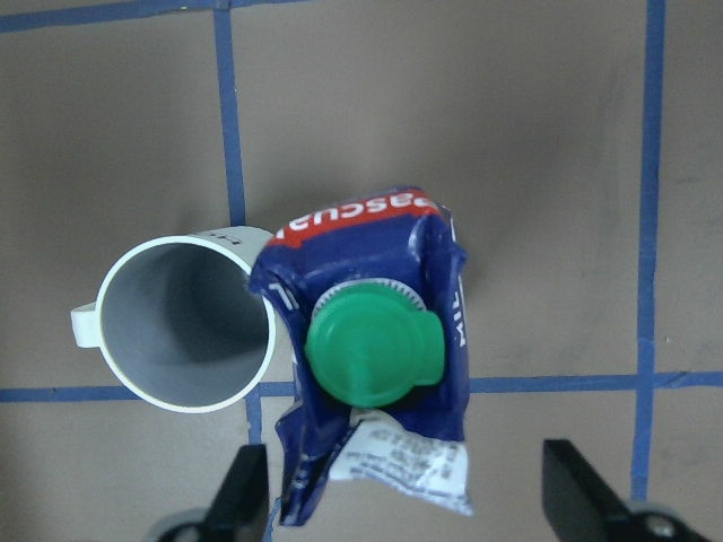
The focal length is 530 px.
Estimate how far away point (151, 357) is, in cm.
26.2
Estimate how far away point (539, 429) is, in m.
0.325
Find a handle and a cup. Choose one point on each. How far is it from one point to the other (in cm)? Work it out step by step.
Handle: at (86, 326), depth: about 24.8 cm
Cup: at (176, 324), depth: about 29.8 cm
Offset in the image plane: about 2.5 cm
Depth offset = 29.8 - 24.8 = 5.0 cm
Distance = sqrt(offset in the image plane^2 + depth offset^2) = sqrt(2.5^2 + 5.0^2) = 5.6 cm
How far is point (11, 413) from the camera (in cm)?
35.6
